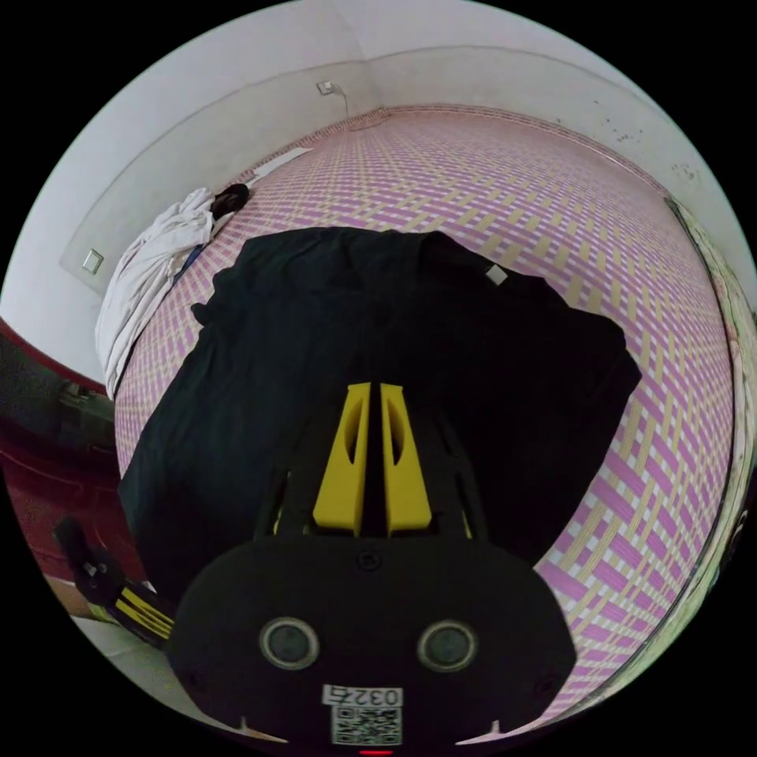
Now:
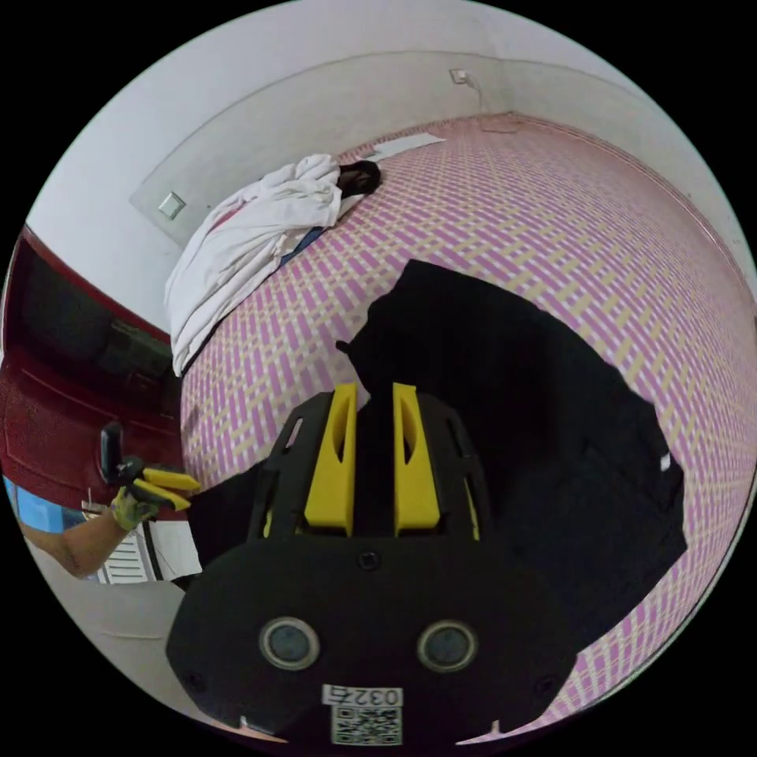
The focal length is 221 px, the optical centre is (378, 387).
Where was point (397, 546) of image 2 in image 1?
on the gripper
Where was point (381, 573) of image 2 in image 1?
on the gripper
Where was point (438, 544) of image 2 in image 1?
on the gripper
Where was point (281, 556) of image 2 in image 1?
on the gripper
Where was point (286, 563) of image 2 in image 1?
on the gripper
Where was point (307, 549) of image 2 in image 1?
on the gripper
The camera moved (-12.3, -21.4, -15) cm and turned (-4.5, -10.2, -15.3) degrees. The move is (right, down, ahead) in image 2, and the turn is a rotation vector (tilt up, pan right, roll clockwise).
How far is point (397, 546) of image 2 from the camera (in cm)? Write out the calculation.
Same point in image 1: it moves with the camera, so can't triangulate
Depth ≈ 4.7 cm
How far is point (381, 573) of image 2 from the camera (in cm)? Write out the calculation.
Same point in image 1: it moves with the camera, so can't triangulate
Depth ≈ 4.1 cm
